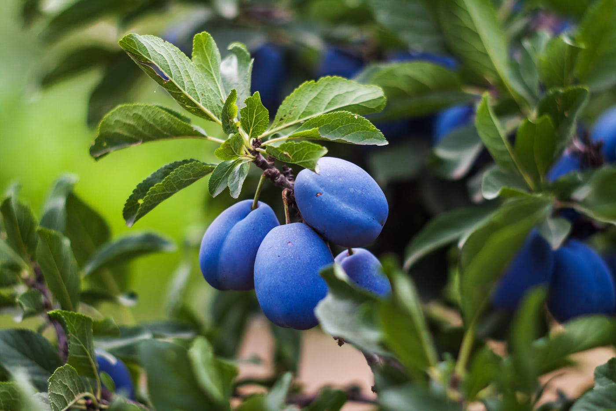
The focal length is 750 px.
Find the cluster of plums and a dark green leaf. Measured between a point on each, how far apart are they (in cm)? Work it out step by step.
Cluster of plums: at (298, 244), depth ≈ 31.2 cm
Dark green leaf: at (140, 128), depth ≈ 33.5 cm
Offset across the image ≈ 8.7 cm
Depth offset = 33.5 - 31.2 = 2.3 cm
Distance = √(offset across the image² + depth offset²) = √(8.7² + 2.3²) = 9.0 cm
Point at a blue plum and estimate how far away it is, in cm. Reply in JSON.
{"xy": [291, 275], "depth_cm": 30.7}
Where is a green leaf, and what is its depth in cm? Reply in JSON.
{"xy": [496, 249], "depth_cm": 28.0}
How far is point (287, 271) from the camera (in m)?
0.307
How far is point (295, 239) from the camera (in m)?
0.313
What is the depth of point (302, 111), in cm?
33.7
